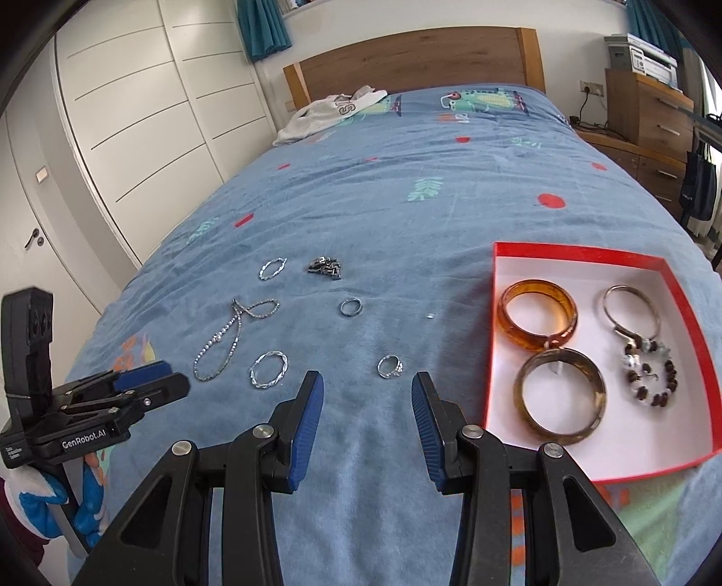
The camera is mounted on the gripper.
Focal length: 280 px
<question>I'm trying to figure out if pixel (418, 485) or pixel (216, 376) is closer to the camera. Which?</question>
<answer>pixel (418, 485)</answer>
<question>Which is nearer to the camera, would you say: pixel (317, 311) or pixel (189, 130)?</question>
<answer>pixel (317, 311)</answer>
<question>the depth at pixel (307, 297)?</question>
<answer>289 millimeters</answer>
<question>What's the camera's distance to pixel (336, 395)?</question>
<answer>203 millimeters</answer>
